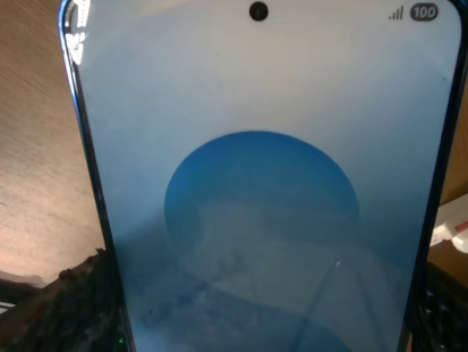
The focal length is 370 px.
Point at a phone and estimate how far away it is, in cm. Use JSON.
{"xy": [266, 90], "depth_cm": 7.0}
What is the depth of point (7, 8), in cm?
21.2
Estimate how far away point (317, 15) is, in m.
0.07
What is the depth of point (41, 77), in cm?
24.7
